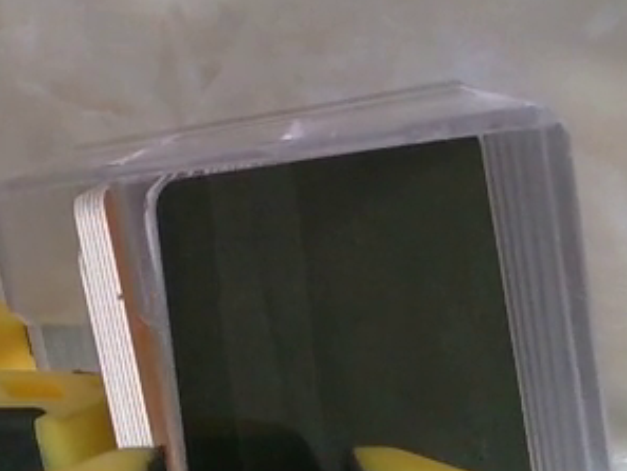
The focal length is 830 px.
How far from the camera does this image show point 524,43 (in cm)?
14.8

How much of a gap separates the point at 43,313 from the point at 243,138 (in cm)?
6.8

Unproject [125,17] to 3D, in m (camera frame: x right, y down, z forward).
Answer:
(-0.041, -0.048, 0.176)

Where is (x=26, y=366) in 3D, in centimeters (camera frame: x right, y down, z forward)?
(-6.5, 3.0, 18.7)

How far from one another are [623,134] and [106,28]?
0.108m

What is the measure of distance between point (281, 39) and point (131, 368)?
0.077 m

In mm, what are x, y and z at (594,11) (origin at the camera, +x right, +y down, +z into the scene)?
(48, -38, 142)

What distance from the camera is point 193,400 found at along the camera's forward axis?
0.106 meters

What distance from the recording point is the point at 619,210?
14.9cm

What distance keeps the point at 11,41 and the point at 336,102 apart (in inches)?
3.25

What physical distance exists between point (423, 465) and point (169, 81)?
11.4cm

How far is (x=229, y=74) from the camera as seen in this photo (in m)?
0.170

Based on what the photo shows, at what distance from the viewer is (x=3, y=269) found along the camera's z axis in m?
0.202

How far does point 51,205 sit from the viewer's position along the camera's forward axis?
194mm

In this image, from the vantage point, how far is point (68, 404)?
0.135 meters

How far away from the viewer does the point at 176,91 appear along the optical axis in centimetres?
17.6

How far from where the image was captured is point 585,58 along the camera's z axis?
0.474ft

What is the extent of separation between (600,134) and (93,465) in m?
0.104
